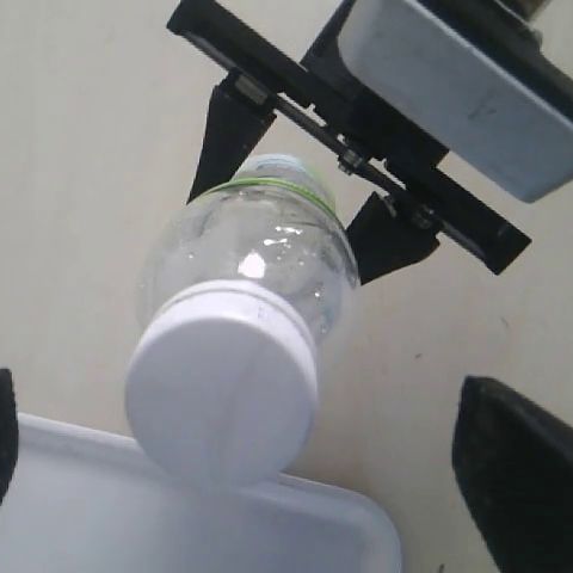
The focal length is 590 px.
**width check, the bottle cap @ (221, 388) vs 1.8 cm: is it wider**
yes

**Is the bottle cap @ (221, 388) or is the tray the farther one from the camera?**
tray

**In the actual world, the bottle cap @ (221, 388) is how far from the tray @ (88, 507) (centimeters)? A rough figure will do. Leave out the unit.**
25

